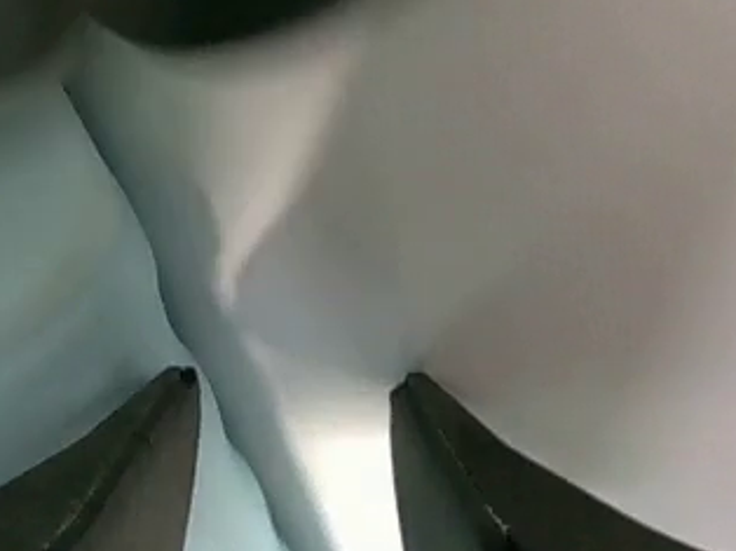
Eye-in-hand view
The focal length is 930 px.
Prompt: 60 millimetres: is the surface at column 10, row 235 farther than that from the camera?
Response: yes

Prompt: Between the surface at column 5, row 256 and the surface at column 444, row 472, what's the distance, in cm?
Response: 8

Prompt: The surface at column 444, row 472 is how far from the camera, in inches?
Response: 4

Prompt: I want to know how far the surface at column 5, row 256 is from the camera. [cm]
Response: 14

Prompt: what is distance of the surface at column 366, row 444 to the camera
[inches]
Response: 6

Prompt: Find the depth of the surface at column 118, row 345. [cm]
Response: 15

